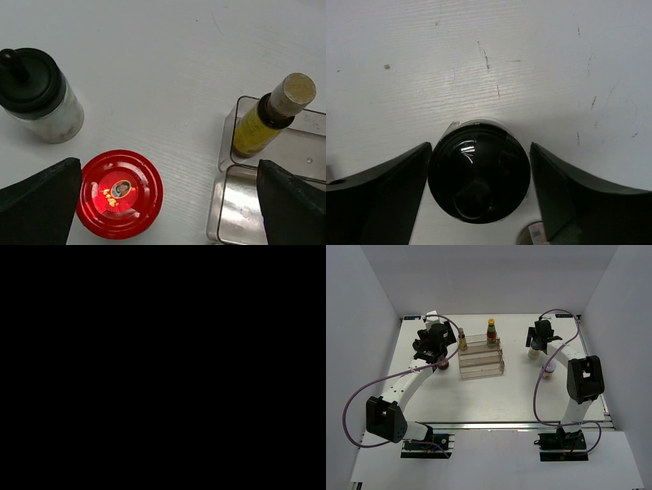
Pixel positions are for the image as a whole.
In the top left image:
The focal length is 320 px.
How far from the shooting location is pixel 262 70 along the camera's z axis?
42.4cm

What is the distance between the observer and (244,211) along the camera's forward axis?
36.3 centimetres

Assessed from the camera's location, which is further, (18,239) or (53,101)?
(53,101)

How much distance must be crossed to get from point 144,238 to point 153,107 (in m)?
0.156

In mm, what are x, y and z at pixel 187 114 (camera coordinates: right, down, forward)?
(31, -9, 399)

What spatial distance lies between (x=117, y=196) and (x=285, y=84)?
0.508 feet

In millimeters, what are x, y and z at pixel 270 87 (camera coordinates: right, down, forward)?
(143, -47, 416)

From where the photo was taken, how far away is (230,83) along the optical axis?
1.363ft

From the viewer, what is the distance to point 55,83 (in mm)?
290

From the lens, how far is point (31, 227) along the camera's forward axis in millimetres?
103

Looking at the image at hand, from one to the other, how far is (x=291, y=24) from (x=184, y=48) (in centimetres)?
16.3

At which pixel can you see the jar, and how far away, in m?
(120, 193), 0.233 m

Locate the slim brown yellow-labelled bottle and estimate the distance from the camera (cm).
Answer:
(270, 117), 27.9 cm

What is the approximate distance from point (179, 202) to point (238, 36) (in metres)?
0.239

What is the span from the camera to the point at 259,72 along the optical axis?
42.2 centimetres

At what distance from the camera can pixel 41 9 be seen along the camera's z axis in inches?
17.29

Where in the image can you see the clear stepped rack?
(250, 208)

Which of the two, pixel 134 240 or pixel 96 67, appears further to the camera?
pixel 96 67

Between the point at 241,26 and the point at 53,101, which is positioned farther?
the point at 241,26

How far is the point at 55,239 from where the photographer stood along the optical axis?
12.1 cm
